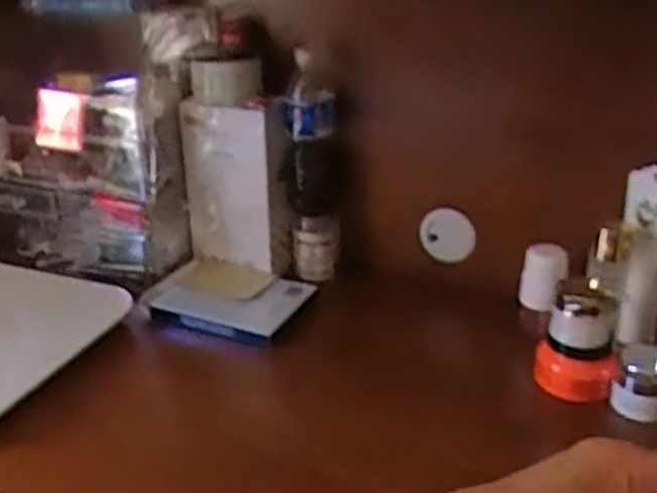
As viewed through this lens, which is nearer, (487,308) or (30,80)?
(487,308)

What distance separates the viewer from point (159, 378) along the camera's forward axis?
1.046 m

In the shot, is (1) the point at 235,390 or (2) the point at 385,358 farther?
(2) the point at 385,358

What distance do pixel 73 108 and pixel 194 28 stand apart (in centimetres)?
20.2

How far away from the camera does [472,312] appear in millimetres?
1115

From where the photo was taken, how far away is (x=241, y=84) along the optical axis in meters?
1.049

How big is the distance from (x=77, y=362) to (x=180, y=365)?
0.149 metres

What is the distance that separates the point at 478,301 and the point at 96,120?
587 mm

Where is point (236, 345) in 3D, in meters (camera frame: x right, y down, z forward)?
(-0.117, 0.126, 1.014)

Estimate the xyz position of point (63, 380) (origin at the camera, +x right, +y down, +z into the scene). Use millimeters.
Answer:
(-357, 181, 1073)

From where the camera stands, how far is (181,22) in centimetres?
110.9

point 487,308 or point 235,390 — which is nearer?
point 235,390

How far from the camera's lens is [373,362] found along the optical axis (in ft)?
3.833

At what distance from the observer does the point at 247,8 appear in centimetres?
107.1

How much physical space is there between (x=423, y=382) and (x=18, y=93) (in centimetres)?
77.2

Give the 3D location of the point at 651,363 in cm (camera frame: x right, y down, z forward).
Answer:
(34.8, 12.6, 86.3)

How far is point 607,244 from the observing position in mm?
995

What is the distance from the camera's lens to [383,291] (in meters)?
1.168

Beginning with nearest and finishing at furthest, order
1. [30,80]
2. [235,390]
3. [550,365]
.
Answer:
[550,365]
[235,390]
[30,80]

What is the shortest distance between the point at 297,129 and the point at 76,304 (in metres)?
0.386

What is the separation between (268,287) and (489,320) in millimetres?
306

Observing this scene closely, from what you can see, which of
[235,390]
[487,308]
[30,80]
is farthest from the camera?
[30,80]

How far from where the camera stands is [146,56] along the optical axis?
3.458ft
